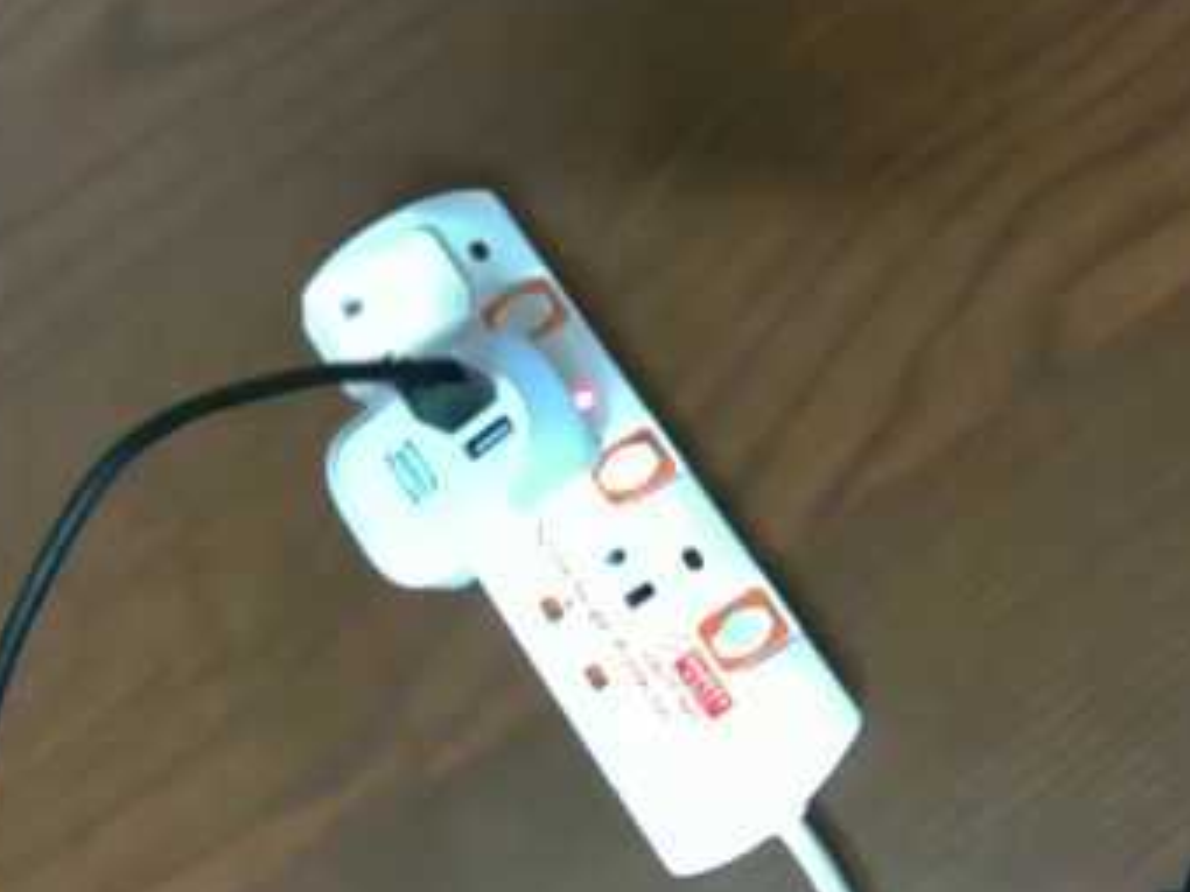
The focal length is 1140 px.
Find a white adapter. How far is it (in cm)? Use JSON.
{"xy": [530, 494], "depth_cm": 28.7}
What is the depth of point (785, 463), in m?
0.324
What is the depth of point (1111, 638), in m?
0.301
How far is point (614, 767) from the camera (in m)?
0.305
